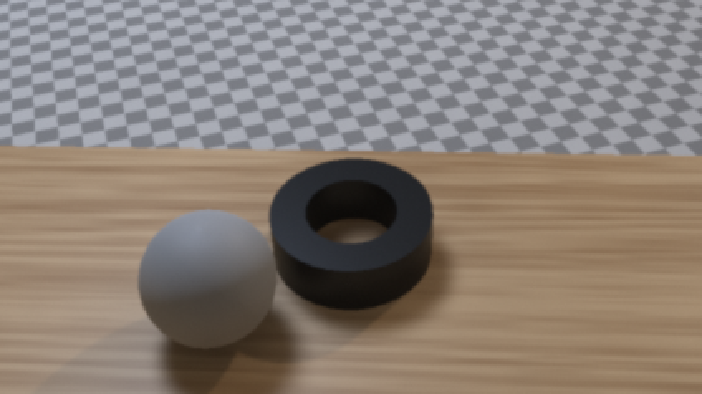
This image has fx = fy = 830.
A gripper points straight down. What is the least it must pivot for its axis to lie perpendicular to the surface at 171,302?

About 64°.

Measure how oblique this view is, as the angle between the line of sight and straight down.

About 48°.

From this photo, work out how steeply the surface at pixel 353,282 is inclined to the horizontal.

About 90°.

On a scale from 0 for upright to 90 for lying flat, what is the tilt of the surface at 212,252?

About 65°.

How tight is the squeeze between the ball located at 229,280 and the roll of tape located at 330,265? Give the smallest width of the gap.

About 0.5 cm.

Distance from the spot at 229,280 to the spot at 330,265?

About 3.8 cm.

